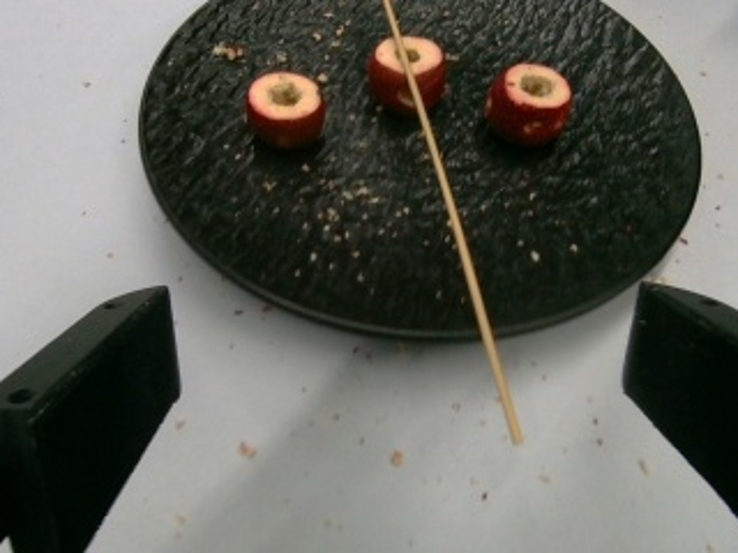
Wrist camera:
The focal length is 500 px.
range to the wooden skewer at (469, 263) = 6.3 inches
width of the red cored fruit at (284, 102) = 1.1 inches
